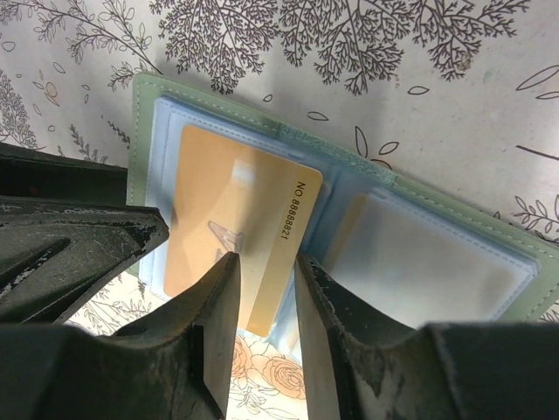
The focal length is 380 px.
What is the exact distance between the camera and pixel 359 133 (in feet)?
0.41

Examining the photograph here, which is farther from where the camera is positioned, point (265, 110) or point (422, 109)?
point (265, 110)

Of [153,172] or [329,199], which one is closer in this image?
[329,199]

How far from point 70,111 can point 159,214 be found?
0.275ft

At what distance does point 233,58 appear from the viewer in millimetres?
135

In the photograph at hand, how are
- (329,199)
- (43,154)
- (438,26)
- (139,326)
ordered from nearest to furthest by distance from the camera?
(139,326), (438,26), (329,199), (43,154)

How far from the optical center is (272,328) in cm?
16.5

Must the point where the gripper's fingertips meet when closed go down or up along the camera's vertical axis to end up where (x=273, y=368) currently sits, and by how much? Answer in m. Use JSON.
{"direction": "down", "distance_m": 0.061}

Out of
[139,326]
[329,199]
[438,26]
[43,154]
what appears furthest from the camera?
[43,154]

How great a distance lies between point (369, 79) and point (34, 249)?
0.407 feet

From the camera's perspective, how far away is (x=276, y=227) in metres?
0.14

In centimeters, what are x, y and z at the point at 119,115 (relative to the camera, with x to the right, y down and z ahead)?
(-7.3, -4.3, 17.0)

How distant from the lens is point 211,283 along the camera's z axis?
0.11 meters

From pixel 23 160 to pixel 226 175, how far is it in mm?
83

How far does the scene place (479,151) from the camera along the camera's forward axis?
0.11 metres

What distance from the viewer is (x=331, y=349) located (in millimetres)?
63

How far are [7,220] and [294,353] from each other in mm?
126

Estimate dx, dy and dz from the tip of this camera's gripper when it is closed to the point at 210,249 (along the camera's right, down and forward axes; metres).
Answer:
(-0.024, -0.003, 0.010)

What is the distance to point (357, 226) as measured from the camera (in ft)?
0.43

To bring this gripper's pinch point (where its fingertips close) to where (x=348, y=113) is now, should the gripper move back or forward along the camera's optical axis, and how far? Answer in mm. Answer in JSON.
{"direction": "back", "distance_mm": 24}

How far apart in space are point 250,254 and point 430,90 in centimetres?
8.6

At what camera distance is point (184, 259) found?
16.8 cm

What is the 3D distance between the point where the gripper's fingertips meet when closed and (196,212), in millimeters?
35

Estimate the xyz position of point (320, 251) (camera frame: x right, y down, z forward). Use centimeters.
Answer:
(1.5, 1.5, 14.0)

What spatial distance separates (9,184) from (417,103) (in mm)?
156

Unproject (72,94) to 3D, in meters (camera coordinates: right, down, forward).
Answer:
(-0.100, -0.056, 0.178)
